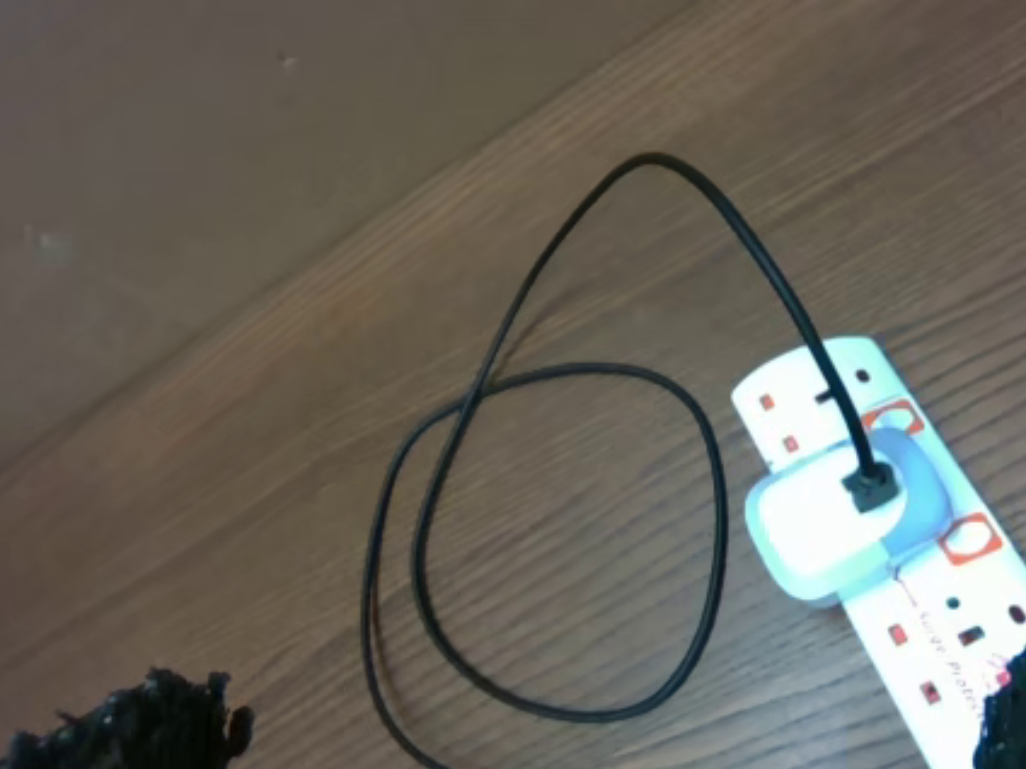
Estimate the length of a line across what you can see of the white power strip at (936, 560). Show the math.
Actual size: about 6.6 cm
Endpoints: (850, 620), (996, 520)
Size in the image = sqrt((996 - 850)^2 + (620 - 520)^2) = 177 px
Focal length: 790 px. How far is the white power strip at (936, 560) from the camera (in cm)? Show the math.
Depth = focal length * actual size / size in the image = 790 * 6.6 / 177 = 29.5 cm
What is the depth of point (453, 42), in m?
0.453
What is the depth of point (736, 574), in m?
0.348
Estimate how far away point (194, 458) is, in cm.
52.5
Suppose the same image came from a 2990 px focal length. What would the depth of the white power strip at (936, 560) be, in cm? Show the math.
Depth = focal length * actual size / size in the image = 2990 * 6.6 / 177 = 111.5 cm
